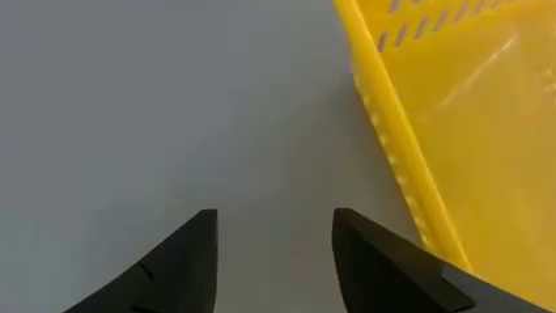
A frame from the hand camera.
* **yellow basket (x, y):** [522, 123]
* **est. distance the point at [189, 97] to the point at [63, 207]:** 6.4 centimeters
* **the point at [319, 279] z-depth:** 15.7 centimeters
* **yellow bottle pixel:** No yellow bottle in view
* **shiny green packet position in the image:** No shiny green packet in this image
